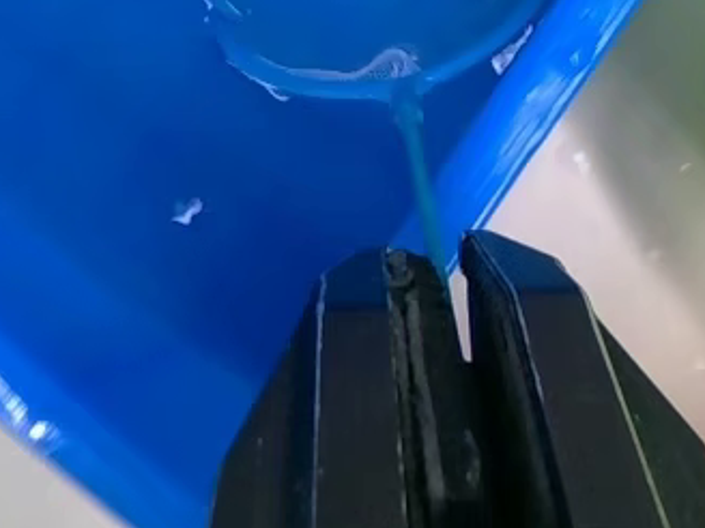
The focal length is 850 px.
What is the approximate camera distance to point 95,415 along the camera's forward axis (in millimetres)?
116

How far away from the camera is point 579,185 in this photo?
18.1 centimetres

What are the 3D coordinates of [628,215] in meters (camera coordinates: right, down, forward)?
(0.060, -0.011, 0.182)

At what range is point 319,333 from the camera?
7.1 cm

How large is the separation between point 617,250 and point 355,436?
0.135 meters

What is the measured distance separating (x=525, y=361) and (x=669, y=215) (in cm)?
12.8

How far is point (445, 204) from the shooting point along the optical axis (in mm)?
106

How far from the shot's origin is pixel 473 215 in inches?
4.16

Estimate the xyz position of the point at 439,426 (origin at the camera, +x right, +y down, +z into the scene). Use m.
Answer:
(0.007, 0.013, 0.068)

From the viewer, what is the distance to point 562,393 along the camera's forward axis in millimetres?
65

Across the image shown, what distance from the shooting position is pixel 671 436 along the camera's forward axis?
0.064 metres

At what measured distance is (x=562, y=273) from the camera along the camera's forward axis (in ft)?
0.259

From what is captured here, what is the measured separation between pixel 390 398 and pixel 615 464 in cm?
1.7

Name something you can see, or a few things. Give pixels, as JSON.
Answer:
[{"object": "net hoop", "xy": [347, 71]}]
